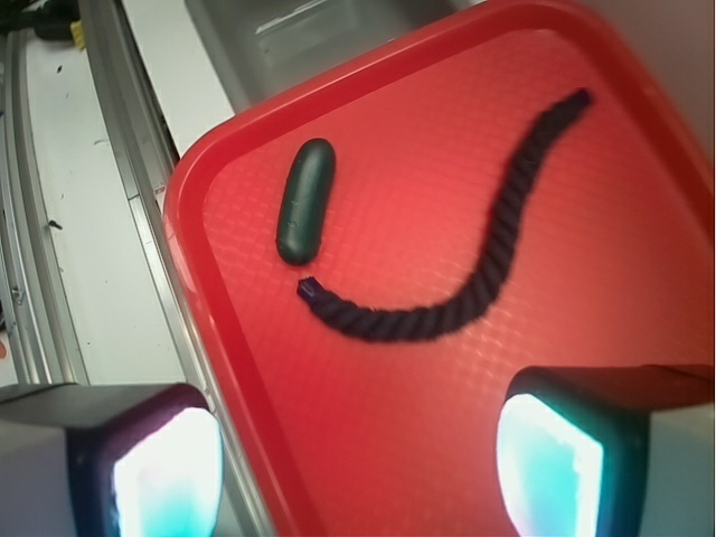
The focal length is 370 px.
In terms of depth, which comes first from the camera: the surface at 596,206 or the surface at 366,21?
Answer:
The surface at 596,206.
In this picture, how far from the camera is the surface at 62,324?
Answer:
Around 23.3 centimetres.
Work out how far the surface at 385,262 is from the camera's viewpoint.
Answer:
Around 21.4 centimetres.
How far is the surface at 689,57 from where the picture was taken?
Answer:
Around 21.3 centimetres.
Does the gap between the lens and the surface at 95,373 exceed 30 centimetres? Answer yes or no.
Answer:
No.
How far away from the viewer does the surface at 413,258 sit?
Answer:
Around 21.2 centimetres.
